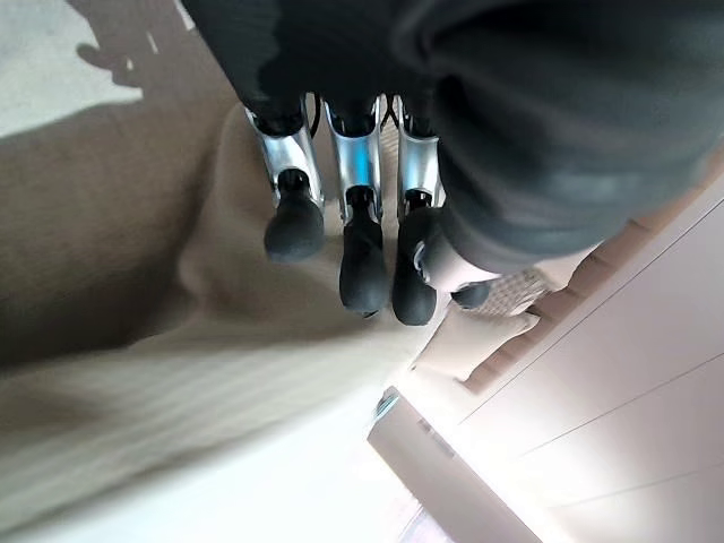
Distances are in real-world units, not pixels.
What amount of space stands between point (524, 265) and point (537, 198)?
2.2 centimetres

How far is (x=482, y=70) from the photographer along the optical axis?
0.178 ft

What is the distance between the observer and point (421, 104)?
11.2 centimetres

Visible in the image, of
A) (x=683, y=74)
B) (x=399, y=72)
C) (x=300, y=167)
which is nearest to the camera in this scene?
(x=683, y=74)

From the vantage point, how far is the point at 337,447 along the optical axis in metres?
0.18

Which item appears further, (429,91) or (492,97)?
(429,91)

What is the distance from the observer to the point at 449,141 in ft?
0.22

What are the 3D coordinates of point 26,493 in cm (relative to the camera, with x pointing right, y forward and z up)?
(-10.3, 10.5, -6.1)

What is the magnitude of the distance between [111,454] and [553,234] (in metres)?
0.15

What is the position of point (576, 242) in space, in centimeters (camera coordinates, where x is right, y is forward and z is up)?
(4.2, 7.2, 1.0)

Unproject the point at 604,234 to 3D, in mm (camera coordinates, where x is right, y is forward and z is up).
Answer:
(47, 71, 11)

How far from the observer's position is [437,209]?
13.3 centimetres

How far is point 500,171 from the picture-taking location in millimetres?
61

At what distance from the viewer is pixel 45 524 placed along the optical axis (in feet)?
0.34

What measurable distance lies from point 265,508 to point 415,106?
18.3cm

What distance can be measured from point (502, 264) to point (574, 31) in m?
0.04

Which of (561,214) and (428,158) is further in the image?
(428,158)

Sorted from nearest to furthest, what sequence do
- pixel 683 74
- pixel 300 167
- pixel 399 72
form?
pixel 683 74 < pixel 399 72 < pixel 300 167

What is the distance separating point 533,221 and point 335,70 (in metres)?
0.05

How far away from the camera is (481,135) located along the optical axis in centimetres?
6.1

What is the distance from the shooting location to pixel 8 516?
3.94 inches

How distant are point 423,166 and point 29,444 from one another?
16.0cm

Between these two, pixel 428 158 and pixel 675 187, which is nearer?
pixel 675 187
